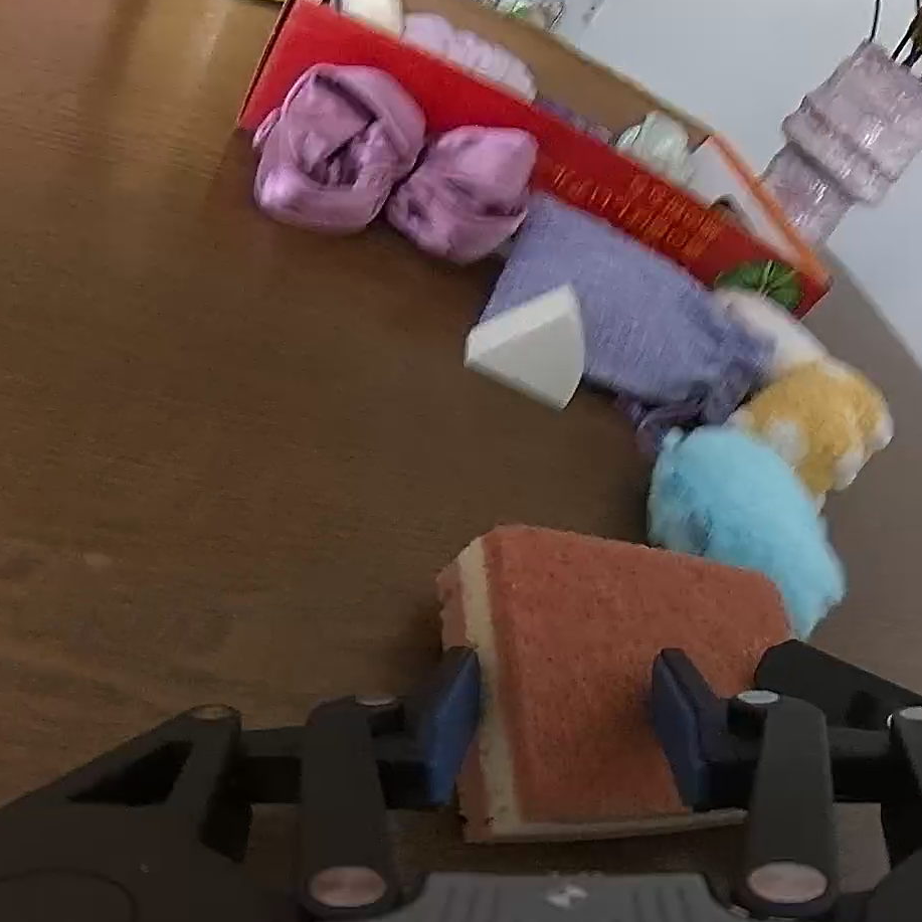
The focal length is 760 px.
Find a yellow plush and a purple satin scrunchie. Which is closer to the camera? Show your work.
Yellow plush: pixel (817, 414), depth ≈ 30.9 cm
Purple satin scrunchie: pixel (343, 138), depth ≈ 25.4 cm
Comparison: 25.4 < 30.9
Answer: purple satin scrunchie
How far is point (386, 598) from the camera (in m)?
0.18
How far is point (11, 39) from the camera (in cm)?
22.8
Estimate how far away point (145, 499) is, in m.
0.16
